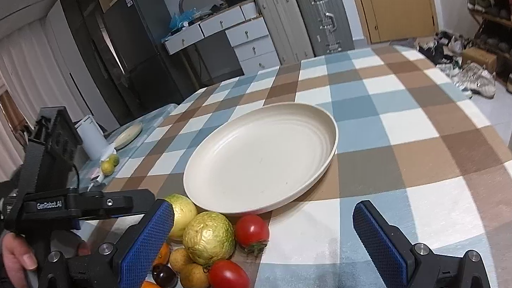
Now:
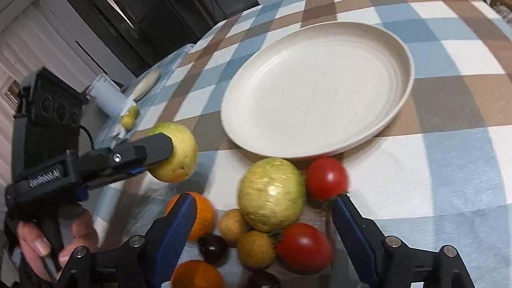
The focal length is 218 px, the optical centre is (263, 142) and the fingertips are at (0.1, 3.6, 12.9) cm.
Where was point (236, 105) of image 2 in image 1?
[196, 170]
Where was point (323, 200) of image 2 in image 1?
[245, 246]
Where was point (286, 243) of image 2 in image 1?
[214, 274]
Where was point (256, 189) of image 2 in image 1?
[195, 231]
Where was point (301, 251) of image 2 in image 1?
[225, 281]
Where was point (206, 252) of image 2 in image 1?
[157, 277]
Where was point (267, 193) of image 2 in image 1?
[202, 234]
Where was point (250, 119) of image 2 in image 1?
[205, 183]
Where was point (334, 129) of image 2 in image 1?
[268, 194]
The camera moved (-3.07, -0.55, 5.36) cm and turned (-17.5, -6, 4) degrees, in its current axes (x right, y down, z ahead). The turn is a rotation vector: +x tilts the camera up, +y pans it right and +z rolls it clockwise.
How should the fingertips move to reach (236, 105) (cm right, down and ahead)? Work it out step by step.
Same point in image 1: (196, 170)
Lens distortion: too large to triangulate
Depth by eye ~ 24.4 cm
Right of the camera = (x - centre x) * depth / focal length = (236 - 263) * 24.4 / 218 = -3.0 cm
Down from the camera = (y - centre y) * depth / focal length = (105 - 142) * 24.4 / 218 = -4.1 cm
Offset = (right, down, depth) - fingertips = (-3.0, -4.1, 24.4) - (0.1, 3.6, 12.9) = (-3.1, -7.7, 11.5) cm
Between the fingers? no
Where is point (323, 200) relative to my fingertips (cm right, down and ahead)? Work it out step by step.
Same point in image 1: (245, 246)
Lens distortion: too large to triangulate
Depth by eye ~ 13.7 cm
Right of the camera ~ 4.0 cm
Down from the camera ~ 3.8 cm
Offset = (right, down, depth) - fingertips = (4.0, 3.8, 13.7) - (0.1, 3.6, 12.9) = (3.9, 0.2, 0.8) cm
Between the fingers? maybe
